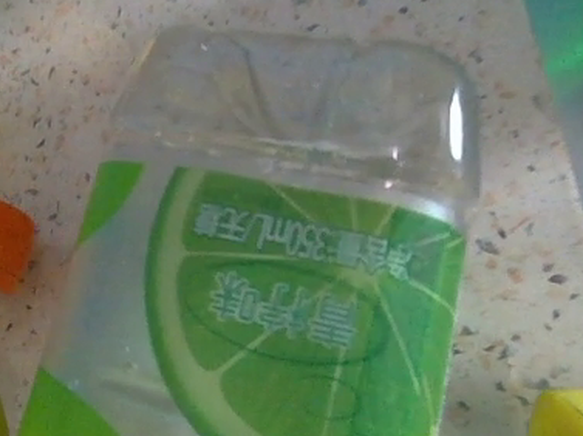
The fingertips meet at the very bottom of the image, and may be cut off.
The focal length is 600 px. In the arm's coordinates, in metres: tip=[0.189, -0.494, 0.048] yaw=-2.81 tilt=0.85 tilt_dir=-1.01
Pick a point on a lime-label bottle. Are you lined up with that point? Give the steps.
Lime-label bottle: at (288, 337)
Spot straight below the gripper: (264, 418)
Offset right in the picture ~ 0.010 m
Offset up in the picture ~ 0.009 m
Picture right, in the arm's axes = (cos(yaw), sin(yaw)) = (cos(-2.81), sin(-2.81)) = (-0.946, -0.326)
Picture up, in the arm's axes = (-sin(yaw), cos(yaw)) = (0.326, -0.946)
Move = offset right * picture right + offset up * picture up = 0.010 * (-0.946, -0.326) + 0.009 * (0.326, -0.946) = (-0.007, -0.012) m
Goal = tip + move = (0.189, -0.494) + (-0.007, -0.012) = (0.182, -0.506) m
Distance to move = sqrt((-0.007)**2 + (-0.012)**2) = 0.014 m
Lined up (within 0.02 m)? 0.014 < 0.02, so yes
